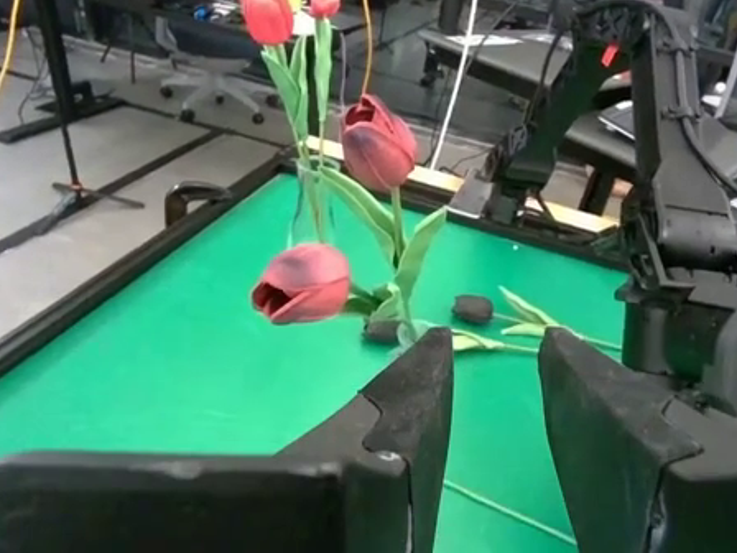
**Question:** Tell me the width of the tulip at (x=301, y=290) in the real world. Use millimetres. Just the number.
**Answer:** 37

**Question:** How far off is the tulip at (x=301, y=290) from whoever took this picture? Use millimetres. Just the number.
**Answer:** 208

